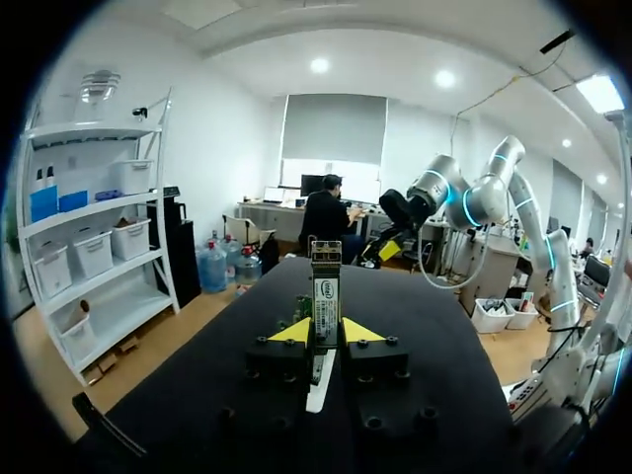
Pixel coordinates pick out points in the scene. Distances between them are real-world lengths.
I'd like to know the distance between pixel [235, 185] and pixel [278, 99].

Just about 1.75 m.

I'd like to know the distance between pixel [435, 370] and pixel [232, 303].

Just about 0.53 m.

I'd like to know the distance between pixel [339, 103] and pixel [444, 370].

Just about 3.41 m.

